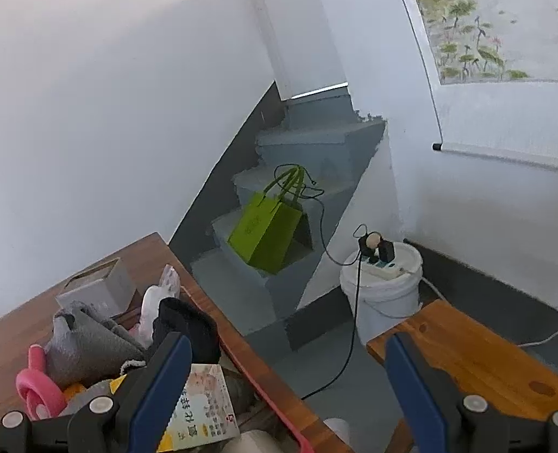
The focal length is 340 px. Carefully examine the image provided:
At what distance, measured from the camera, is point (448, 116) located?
0.916 metres

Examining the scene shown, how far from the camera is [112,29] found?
4.852 ft

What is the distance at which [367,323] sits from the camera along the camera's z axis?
3.668 ft

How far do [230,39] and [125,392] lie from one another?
2.084 m

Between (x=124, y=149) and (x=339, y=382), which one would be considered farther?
(x=124, y=149)

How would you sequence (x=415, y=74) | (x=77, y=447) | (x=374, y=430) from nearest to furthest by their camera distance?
(x=77, y=447) < (x=374, y=430) < (x=415, y=74)

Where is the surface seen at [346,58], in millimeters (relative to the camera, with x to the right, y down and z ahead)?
(277, -708, 1249)

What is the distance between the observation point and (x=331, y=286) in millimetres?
1313

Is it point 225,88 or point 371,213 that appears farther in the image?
point 225,88

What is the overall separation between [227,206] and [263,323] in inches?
37.89

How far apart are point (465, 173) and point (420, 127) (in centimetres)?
23.1

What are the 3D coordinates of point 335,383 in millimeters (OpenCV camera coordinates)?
(203, 565, 1095)

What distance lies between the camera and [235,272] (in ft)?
5.585

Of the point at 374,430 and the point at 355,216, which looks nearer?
the point at 374,430

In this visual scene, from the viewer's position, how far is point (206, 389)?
0.525 feet

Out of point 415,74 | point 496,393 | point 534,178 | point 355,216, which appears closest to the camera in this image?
point 496,393

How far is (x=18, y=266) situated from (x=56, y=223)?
38.7 cm

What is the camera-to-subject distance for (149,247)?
0.684 metres

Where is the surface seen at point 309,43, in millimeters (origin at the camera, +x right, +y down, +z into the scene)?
(150, -947, 1526)

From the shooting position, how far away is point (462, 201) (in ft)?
3.313

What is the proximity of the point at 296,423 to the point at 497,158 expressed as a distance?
3.054 ft

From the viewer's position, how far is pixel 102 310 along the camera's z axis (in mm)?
428

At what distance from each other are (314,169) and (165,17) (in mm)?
1281
